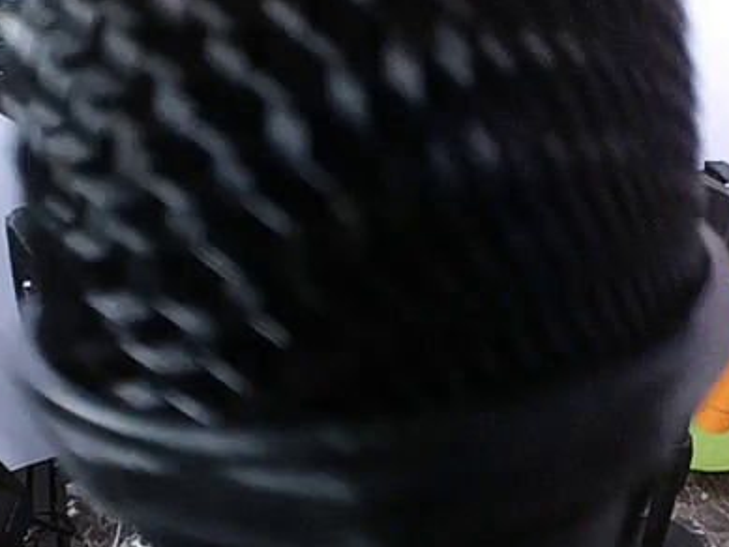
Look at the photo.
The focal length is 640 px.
Pixel (42, 467) is how far from the camera (mm)? No need to be exact. Number only. 647
what is distance of pixel (656, 521) to the camera
(in mm) No need to be exact. Number only. 386
What's the difference between how far pixel (38, 471) is and how far pixel (8, 499) is from the camera (mm)? No need to be exact. Number only. 216
I want the one farther from the camera, pixel (724, 491) or pixel (81, 531). pixel (81, 531)
